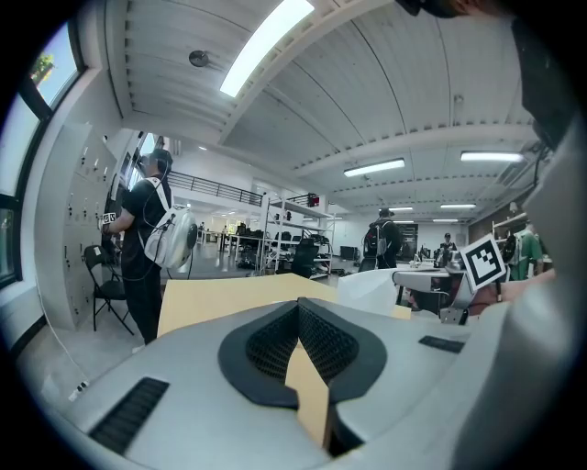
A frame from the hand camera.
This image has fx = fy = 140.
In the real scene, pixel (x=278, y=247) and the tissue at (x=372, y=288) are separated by two hundred thirty-six centimetres, point to point.
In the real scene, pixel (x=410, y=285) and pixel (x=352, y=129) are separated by two hundred thirty-nine centimetres, point to point.
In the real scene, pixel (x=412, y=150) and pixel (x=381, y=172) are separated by one hundred ten centimetres, point to point.
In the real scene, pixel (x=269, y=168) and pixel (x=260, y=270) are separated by two hundred twenty-one centimetres, point to point.
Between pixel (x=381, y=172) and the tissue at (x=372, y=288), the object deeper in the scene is pixel (x=381, y=172).
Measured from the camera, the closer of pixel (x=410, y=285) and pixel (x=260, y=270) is pixel (x=410, y=285).
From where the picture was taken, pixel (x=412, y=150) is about one hundred sixty-seven centimetres away.
